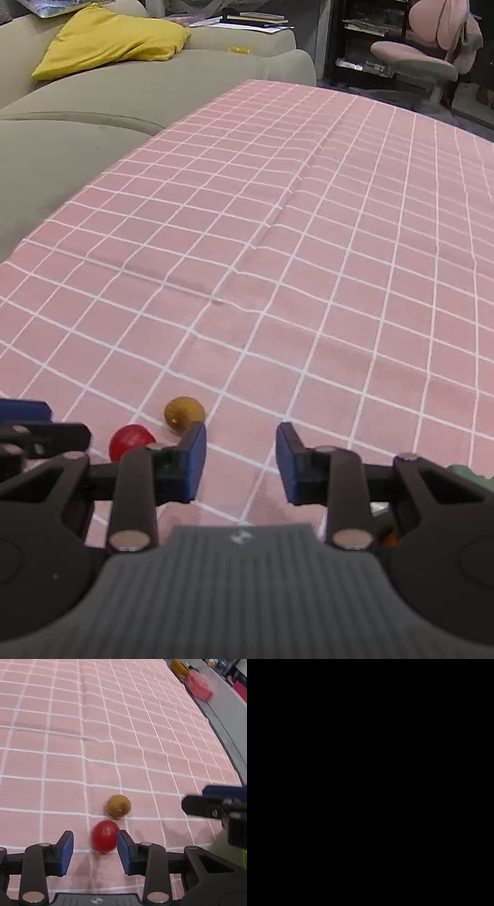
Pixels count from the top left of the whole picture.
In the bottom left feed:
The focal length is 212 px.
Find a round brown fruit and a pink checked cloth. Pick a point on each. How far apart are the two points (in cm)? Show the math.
Round brown fruit: pixel (118, 806), depth: about 21.6 cm
Pink checked cloth: pixel (38, 723), depth: about 26.9 cm
Gap in the image plane: about 14.6 cm
Depth gap = 26.9 - 21.6 = 5.3 cm
Straight-line distance = sqrt(gap in the image plane^2 + depth gap^2) = sqrt(14.6^2 + 5.3^2) = 15.5 cm
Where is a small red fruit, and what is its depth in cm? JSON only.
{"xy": [103, 836], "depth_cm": 19.0}
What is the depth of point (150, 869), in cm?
7.8
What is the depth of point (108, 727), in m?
0.31
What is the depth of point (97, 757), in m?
0.27
